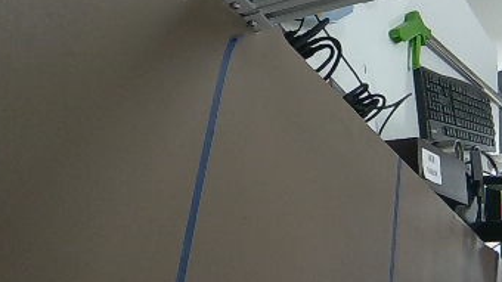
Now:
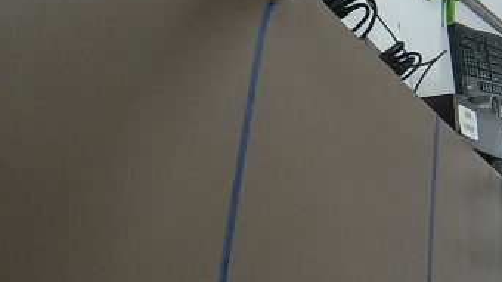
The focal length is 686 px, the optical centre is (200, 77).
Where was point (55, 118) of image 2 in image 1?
[1, 151]
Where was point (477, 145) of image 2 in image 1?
[440, 189]
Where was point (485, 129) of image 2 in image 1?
[448, 173]
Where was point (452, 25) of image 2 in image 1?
[418, 69]
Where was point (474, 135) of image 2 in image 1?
[437, 179]
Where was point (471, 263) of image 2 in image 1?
out of view
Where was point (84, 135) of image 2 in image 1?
[32, 169]
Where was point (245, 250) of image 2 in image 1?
out of view
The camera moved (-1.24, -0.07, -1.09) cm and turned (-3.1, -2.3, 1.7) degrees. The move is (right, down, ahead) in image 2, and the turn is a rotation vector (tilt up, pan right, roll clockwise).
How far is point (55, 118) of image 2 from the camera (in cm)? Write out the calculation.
Match in image 1: (1, 151)
Lens distortion: small
Without the rotation = (1, 151) rotated by (3.1, 2.3, -1.7) degrees = (33, 118)
Shift in x = 33 - 55 = -22 px
Pixels from centre = 33 - 200 = -167 px
Depth = (focal length · move right - pixels from centre · move ahead) / shift = (686 · (-1.24) - (-167) · (-1.09)) / (-22) = (-850.64 - 182.03) / (-22) = -1032.67 / (-22) = 46.9 cm
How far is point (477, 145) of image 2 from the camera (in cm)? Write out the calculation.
Match in image 1: (440, 189)
Lens distortion: small
Without the rotation = (440, 189) rotated by (3.1, 2.3, -1.7) degrees = (472, 145)
Shift in x = 472 - 477 = -5 px, too small to triangulate
Depth ≈ 116.0 cm
